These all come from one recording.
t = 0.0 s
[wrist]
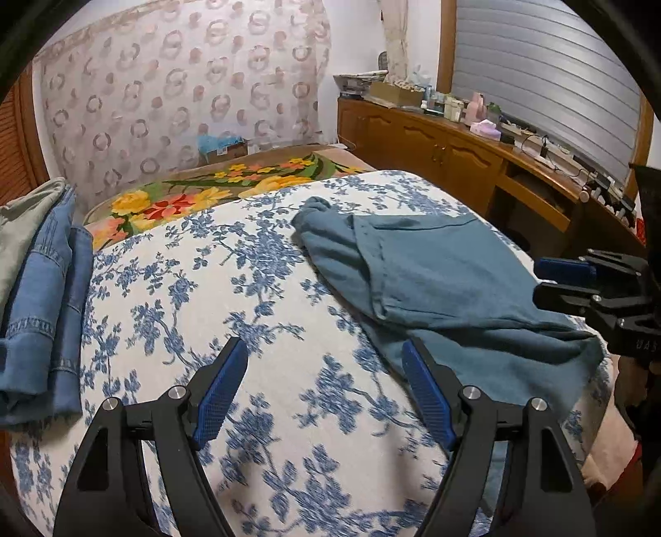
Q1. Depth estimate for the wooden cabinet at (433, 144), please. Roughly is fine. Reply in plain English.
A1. The wooden cabinet at (433, 144) lies at roughly 45 inches from the camera.

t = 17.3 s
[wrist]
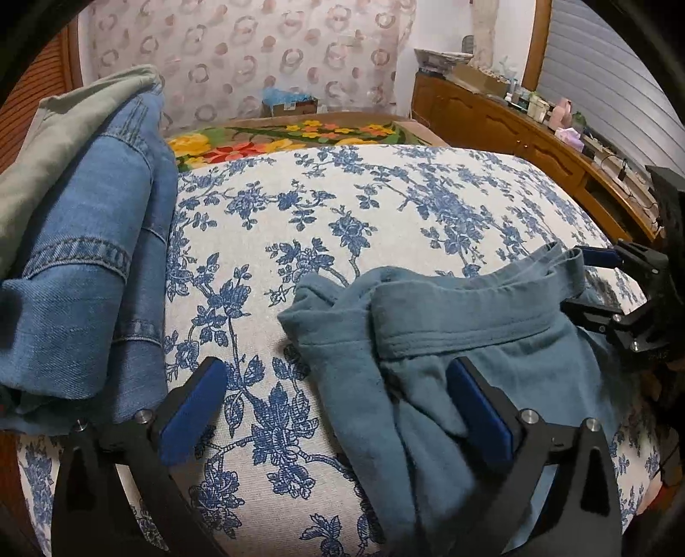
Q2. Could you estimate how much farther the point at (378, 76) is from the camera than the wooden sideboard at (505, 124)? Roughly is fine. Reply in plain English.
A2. Relative to the wooden sideboard at (505, 124), the point at (378, 76) is further back by 16 inches.

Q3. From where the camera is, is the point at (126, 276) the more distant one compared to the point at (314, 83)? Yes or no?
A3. No

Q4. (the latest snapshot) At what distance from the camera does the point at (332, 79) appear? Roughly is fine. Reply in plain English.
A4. The depth of the point at (332, 79) is 53 inches.

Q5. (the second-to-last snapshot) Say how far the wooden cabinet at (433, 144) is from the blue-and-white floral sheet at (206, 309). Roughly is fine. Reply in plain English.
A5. From the wooden cabinet at (433, 144) to the blue-and-white floral sheet at (206, 309) it is 55 inches.

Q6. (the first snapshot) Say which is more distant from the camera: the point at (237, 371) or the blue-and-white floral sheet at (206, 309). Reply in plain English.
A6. Of the point at (237, 371) and the blue-and-white floral sheet at (206, 309), the one sitting further away is the blue-and-white floral sheet at (206, 309).

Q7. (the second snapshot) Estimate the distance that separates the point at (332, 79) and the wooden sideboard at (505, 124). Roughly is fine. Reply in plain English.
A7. From the point at (332, 79) to the wooden sideboard at (505, 124) it is 44 inches.

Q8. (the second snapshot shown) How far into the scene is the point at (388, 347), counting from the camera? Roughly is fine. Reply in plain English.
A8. The scene depth at the point at (388, 347) is 3 inches.

